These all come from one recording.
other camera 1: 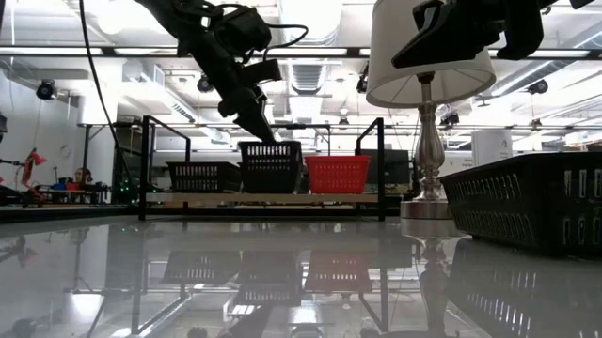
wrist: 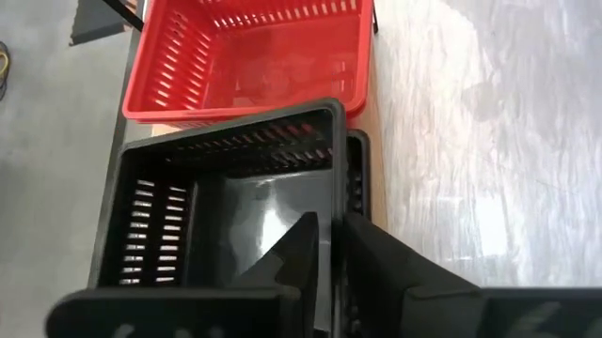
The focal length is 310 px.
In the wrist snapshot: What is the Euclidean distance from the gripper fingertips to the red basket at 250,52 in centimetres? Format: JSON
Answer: {"answer_cm": 23.1}
